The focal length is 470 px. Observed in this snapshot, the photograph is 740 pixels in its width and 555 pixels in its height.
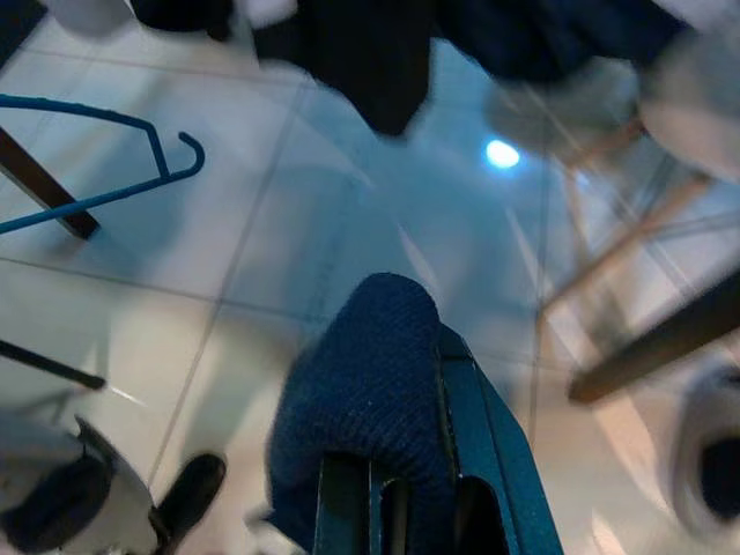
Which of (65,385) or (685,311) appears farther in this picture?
(65,385)

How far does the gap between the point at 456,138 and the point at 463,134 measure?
0.02 meters

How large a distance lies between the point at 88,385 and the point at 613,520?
85.7 centimetres

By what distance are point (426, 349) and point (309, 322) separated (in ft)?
2.52

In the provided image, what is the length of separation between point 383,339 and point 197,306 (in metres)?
0.83

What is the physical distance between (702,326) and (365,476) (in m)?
0.50

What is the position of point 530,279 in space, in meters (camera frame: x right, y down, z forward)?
(0.290, 0.013, 0.851)

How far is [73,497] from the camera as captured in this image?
0.37 m

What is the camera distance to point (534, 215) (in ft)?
2.96

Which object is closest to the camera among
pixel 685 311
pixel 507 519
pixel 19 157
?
pixel 507 519

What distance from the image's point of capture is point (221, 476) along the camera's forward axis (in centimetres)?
72.6

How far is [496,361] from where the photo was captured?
2.600ft

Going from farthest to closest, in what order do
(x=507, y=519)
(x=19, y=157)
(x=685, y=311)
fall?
(x=19, y=157)
(x=685, y=311)
(x=507, y=519)

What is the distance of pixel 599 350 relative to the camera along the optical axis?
2.611 ft

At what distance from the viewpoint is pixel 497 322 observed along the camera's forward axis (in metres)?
0.82

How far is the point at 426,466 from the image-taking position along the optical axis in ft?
0.22

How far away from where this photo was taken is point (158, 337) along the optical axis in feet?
2.72

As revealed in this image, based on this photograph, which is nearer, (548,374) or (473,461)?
(473,461)

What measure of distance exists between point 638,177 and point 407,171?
0.46m

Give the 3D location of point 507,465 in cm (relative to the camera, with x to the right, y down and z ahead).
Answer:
(2.0, 2.8, 6.7)

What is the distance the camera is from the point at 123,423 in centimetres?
77.0

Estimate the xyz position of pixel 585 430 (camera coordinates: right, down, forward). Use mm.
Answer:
(341, 251, 741)
